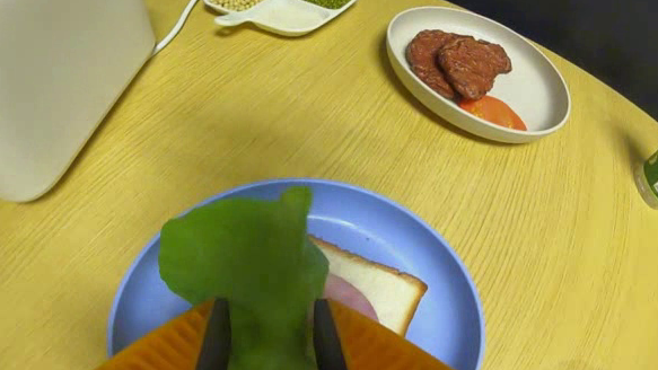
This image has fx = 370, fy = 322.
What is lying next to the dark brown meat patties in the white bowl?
A slice of tomato
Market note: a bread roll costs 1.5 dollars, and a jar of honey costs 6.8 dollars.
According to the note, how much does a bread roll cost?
A bread roll costs 1.5 dollars.
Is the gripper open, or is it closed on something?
The gripper is closed on a green leaf.
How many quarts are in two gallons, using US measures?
Eight quarts
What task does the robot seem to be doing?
It seems to be making a sandwich.
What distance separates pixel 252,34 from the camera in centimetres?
33.9 centimetres
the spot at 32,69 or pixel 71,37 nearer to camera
The spot at 32,69
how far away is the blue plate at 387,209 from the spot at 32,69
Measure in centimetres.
23.1 centimetres
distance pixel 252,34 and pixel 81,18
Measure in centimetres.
18.8 centimetres
